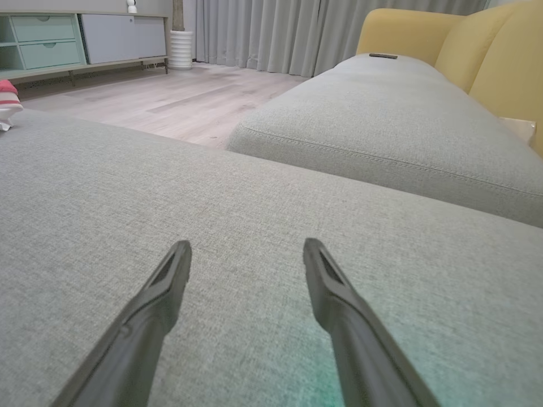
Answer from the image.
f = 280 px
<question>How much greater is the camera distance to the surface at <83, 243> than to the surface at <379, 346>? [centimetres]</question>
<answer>~6.9 centimetres.</answer>
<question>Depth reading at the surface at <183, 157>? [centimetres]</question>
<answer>~25.7 centimetres.</answer>
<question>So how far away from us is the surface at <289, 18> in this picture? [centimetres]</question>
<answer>~328.2 centimetres.</answer>
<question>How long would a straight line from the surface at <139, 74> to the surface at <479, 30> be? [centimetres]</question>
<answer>~263.6 centimetres.</answer>
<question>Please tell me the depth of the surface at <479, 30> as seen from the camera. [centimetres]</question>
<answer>~134.0 centimetres.</answer>
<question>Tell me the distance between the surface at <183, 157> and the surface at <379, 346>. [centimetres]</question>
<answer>~23.3 centimetres.</answer>
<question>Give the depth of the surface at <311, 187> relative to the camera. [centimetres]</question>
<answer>~23.2 centimetres.</answer>
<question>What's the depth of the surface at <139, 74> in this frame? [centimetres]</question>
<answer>~270.1 centimetres.</answer>
